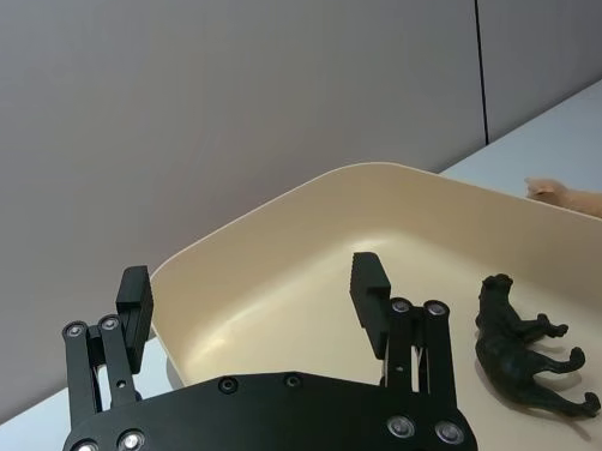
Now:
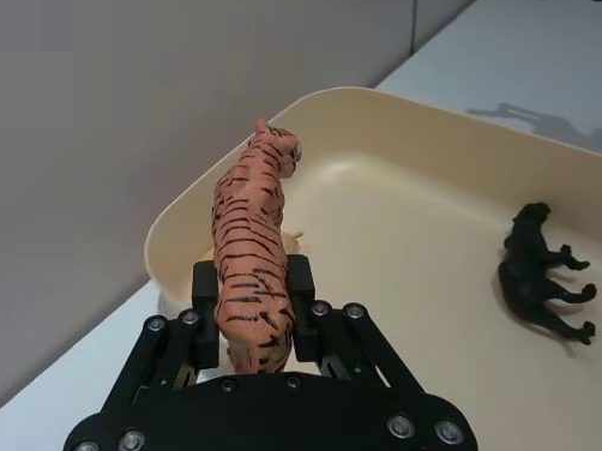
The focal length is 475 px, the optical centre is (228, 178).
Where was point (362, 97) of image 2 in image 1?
[383, 170]
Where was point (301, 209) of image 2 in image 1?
[321, 278]
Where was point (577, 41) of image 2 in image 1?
out of view
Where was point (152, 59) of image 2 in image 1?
[167, 126]
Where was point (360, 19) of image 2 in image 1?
[405, 105]
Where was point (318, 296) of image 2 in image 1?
[308, 358]
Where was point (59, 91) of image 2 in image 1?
[82, 144]
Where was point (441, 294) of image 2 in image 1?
hidden
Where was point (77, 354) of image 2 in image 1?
hidden
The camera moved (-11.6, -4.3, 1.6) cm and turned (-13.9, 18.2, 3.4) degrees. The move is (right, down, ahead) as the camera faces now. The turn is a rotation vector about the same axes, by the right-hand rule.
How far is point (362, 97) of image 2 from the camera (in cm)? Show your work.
Match in image 1: (383, 170)
Lens distortion: small
Corrected for the turn = (383, 170) rotated by (13.9, -18.2, -3.4) degrees = (225, 50)
Disparity in x = 225 − 362 = -137 px
Pixels from centre = 225 − 228 = -3 px
Depth = (focal length × move right − pixels from centre × move ahead) ÷ disparity = (475 × (-11.6) − (-3) × 1.6) ÷ (-137) = (-5510 − (-4.8)) ÷ (-137) = -5505.2 ÷ (-137) = 40.2 cm
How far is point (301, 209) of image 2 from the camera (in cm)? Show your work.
Match in image 1: (321, 278)
Lens distortion: small
Corrected for the turn = (321, 278) rotated by (13.9, -18.2, -3.4) degrees = (170, 159)
Disparity in x = 170 − 301 = -131 px
Pixels from centre = 170 − 228 = -58 px
Depth = (focal length × move right − pixels from centre × move ahead) ÷ disparity = (475 × (-11.6) − (-58) × 1.6) ÷ (-131) = (-5510 − (-92.8)) ÷ (-131) = -5417.2 ÷ (-131) = 41.4 cm
